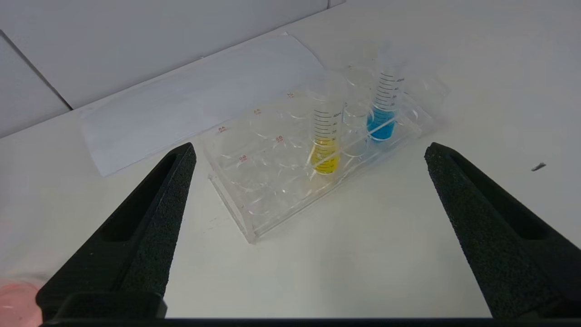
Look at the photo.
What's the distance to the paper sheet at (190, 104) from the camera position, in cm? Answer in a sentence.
The camera sees the paper sheet at (190, 104) at a depth of 36 cm.
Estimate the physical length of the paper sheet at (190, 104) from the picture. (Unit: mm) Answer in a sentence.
End to end, the paper sheet at (190, 104) spans about 308 mm.
